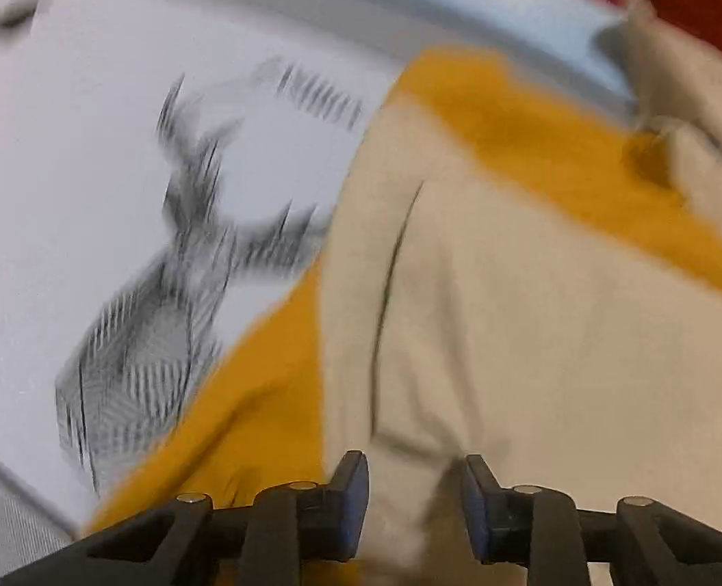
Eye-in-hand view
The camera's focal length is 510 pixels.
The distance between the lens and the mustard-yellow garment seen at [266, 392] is 14.9 cm.
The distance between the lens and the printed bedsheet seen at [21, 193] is 21.3 cm.
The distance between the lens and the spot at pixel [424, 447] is 15.0 cm.
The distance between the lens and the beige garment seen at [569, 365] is 17.7 cm.
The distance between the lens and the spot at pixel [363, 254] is 18.3 cm.
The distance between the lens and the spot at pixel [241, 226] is 22.6 cm.
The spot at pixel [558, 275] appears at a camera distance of 19.3 cm.
